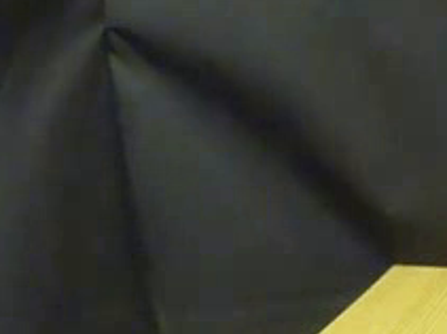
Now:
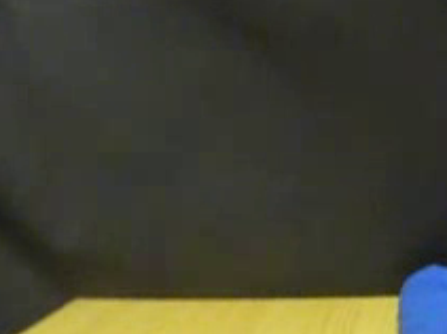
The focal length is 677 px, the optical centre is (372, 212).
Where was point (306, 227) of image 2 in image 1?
out of view
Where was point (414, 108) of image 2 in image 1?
out of view
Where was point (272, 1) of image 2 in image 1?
out of view
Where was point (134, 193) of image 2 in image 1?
out of view
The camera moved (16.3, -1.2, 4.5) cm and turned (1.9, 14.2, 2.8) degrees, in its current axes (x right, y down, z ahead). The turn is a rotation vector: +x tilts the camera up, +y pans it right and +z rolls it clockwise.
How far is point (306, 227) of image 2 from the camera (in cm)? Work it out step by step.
Same point in image 1: out of view, so can't triangulate
Estimated depth: about 60.2 cm
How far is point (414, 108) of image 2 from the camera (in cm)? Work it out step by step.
Same point in image 1: out of view, so can't triangulate
Estimated depth: about 55.0 cm
